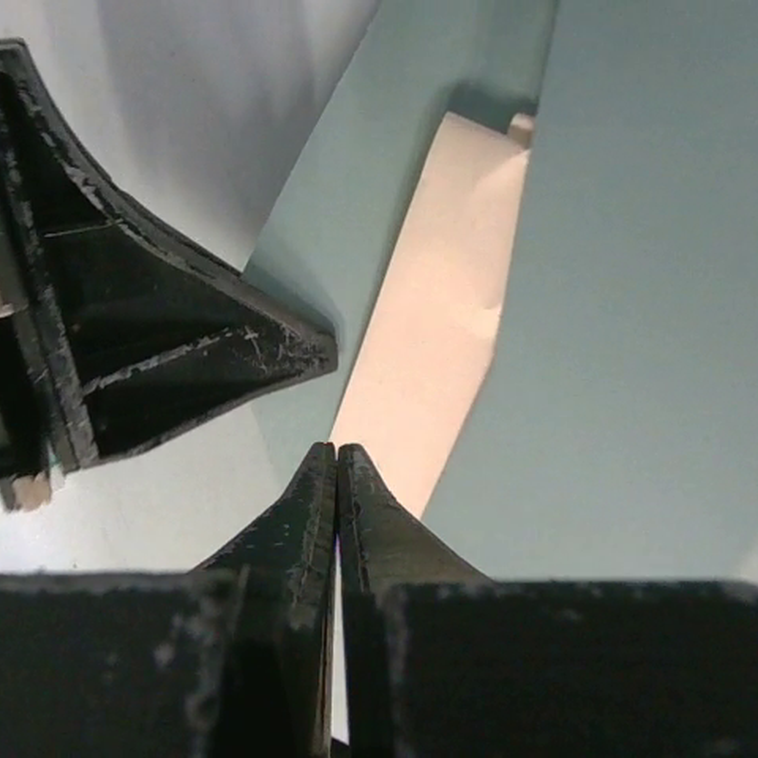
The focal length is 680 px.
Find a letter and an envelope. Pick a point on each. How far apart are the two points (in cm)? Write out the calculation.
Letter: pixel (438, 340), depth: about 20.8 cm
Envelope: pixel (441, 292), depth: about 20.1 cm
Difference across the image: about 1.4 cm
Depth difference = 20.8 - 20.1 = 0.7 cm
Straight-line distance = sqrt(difference across the image^2 + depth difference^2) = sqrt(1.4^2 + 0.7^2) = 1.6 cm
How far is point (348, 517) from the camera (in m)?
0.101
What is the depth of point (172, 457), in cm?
29.2
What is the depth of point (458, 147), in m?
0.183
